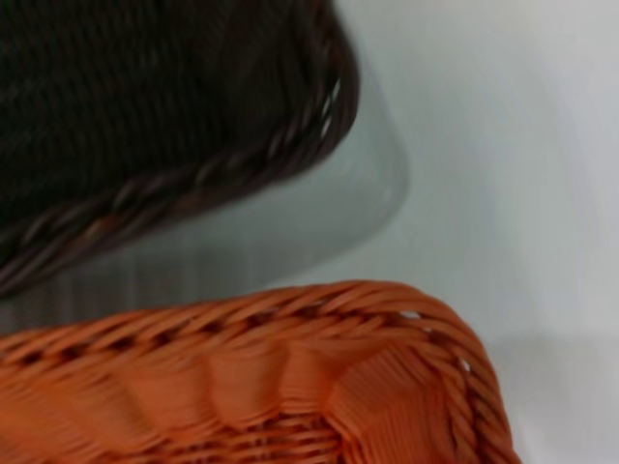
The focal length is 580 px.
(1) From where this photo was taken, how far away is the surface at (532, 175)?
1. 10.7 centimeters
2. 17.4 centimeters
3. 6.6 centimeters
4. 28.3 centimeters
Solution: 4
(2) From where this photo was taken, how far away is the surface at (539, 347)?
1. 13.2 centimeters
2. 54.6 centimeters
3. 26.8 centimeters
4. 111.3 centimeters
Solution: 3
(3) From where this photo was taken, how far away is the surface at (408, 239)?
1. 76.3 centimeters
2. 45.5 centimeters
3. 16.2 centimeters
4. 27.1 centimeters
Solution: 4
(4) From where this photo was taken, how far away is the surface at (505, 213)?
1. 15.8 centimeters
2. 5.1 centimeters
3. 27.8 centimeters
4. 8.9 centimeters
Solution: 3
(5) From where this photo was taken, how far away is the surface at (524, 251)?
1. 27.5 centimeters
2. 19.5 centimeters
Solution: 1
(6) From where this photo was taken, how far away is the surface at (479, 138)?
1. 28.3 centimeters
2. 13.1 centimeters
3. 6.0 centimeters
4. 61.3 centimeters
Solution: 1
